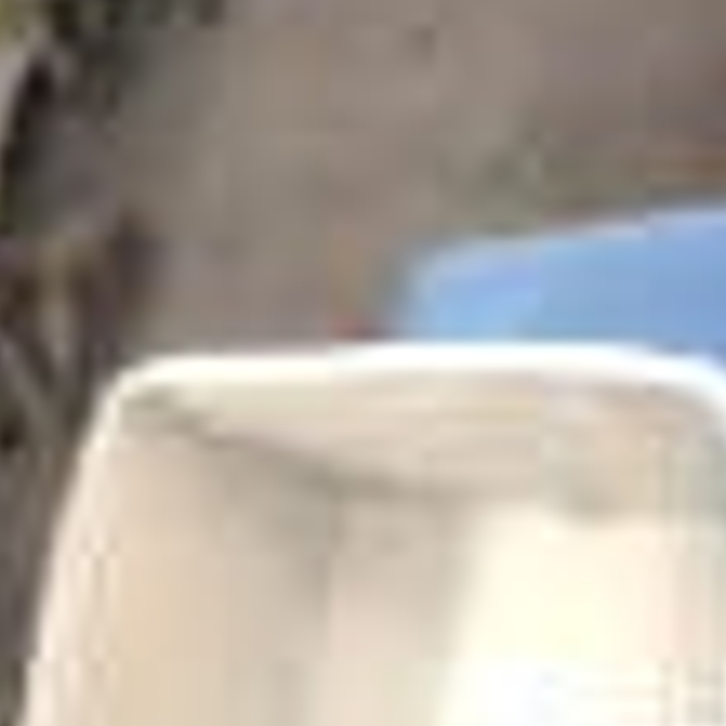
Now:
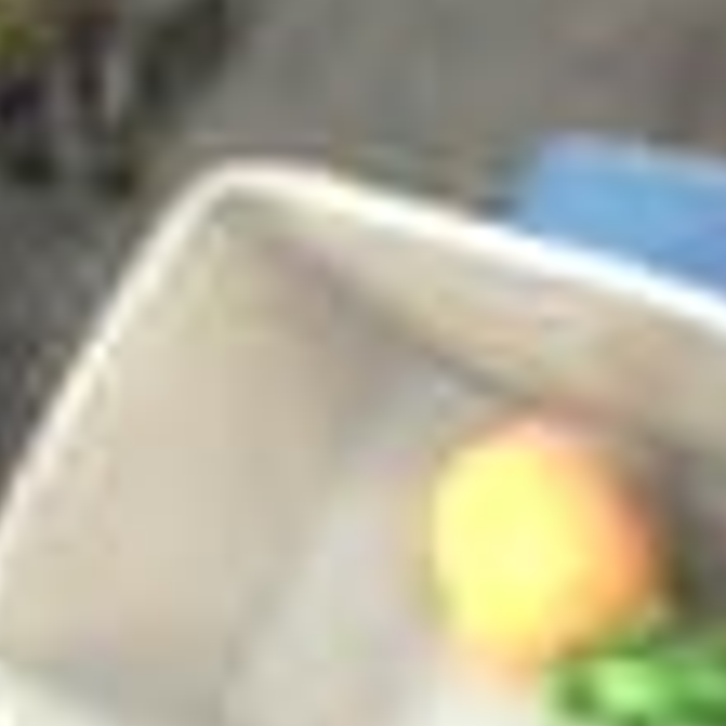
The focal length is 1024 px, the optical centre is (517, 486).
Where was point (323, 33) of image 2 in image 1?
[235, 229]
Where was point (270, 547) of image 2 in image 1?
[266, 700]
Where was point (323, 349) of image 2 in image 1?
[257, 508]
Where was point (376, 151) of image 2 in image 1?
[307, 321]
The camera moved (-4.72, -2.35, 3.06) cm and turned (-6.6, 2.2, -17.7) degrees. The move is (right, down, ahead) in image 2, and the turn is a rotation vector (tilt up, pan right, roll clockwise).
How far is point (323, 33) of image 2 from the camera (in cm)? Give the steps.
In image 1: (235, 229)
Lens distortion: too large to triangulate
Estimated depth ≈ 185.9 cm
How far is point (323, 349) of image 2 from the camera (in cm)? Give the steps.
In image 1: (257, 508)
Lens distortion: small
Corrected for the turn = (257, 508) rotated by (6.6, -2.2, 17.7) degrees = (237, 303)
Shift in x = 237 - 323 = -86 px
Pixels from centre = 237 - 517 = -280 px
Depth = (focal length × move right - pixels from centre × move ahead) / shift = (1024 × (-4.72) - (-280) × 3.06) / (-86) = (-4833.28 - (-856.8)) / (-86) = -3976.48 / (-86) = 46.2 cm
